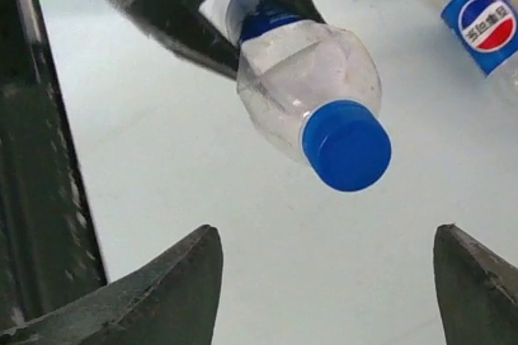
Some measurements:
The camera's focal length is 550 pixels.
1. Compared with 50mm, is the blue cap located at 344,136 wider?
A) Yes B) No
B
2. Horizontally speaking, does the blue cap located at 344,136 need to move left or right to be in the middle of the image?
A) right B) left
B
